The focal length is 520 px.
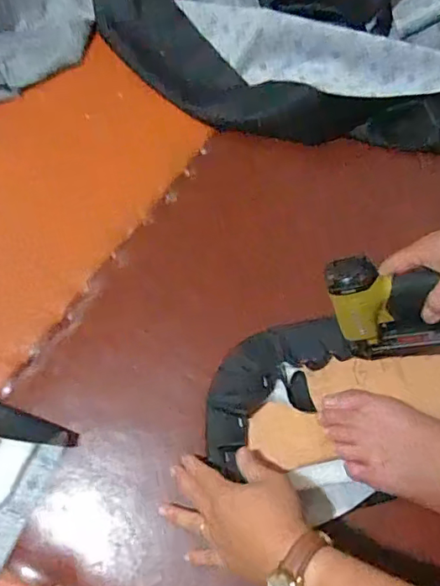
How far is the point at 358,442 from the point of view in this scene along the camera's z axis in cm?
54.4

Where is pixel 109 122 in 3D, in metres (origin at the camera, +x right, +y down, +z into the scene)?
(-0.171, -0.273, 0.853)

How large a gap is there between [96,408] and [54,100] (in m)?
0.496

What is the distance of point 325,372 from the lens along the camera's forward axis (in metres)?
0.604

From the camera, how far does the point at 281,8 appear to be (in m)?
0.802

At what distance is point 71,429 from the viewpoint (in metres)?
0.613

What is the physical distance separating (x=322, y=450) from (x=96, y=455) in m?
0.253

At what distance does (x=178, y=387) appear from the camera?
2.123ft

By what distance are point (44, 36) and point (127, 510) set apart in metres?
0.717

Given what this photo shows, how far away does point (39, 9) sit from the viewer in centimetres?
85.2

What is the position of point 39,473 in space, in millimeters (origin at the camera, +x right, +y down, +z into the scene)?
(-196, 200, 595)

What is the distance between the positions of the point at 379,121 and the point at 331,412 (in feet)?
1.438

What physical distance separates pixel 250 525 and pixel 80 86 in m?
0.688

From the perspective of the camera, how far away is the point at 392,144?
2.495 ft

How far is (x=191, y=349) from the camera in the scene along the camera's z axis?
26.71 inches

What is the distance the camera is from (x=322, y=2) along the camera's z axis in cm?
83.5

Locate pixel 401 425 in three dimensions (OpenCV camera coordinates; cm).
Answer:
(19.4, 13.9, 53.7)
